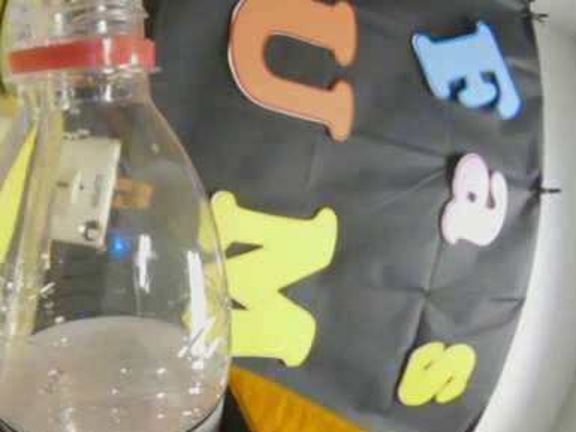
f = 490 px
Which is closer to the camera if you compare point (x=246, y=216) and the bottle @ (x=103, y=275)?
the bottle @ (x=103, y=275)
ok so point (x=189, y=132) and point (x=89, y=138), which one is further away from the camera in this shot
point (x=189, y=132)
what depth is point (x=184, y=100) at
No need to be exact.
854 mm
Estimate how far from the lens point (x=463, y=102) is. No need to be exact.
1231 mm
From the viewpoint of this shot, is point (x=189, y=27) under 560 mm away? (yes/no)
no
